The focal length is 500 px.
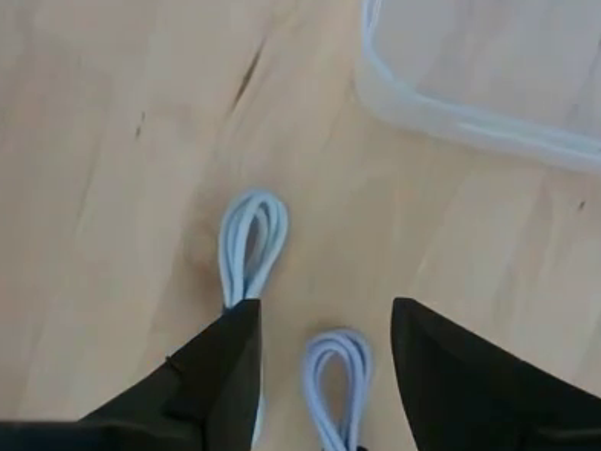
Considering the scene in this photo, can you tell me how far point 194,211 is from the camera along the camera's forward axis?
21.9cm

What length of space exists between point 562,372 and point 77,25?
0.27m

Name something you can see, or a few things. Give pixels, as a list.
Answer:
- clear plastic tray (514,110)

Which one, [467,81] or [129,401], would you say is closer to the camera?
[129,401]

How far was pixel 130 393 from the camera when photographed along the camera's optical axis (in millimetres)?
62

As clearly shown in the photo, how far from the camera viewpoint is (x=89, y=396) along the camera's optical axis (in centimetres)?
22.1

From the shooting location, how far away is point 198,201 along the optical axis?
8.61 inches

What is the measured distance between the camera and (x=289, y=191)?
0.723 ft

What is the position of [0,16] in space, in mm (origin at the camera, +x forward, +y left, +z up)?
(211, 132, 92)

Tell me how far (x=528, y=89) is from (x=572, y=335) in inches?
4.43

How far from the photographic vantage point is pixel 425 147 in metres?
0.22

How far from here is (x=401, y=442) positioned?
22.9 centimetres

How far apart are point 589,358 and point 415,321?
0.603ft

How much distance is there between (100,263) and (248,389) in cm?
15.4

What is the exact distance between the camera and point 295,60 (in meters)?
0.22

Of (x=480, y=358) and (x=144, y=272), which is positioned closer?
(x=480, y=358)

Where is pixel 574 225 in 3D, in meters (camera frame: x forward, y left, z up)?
(0.227, -0.122, 0.000)

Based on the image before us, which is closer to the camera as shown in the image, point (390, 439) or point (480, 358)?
point (480, 358)
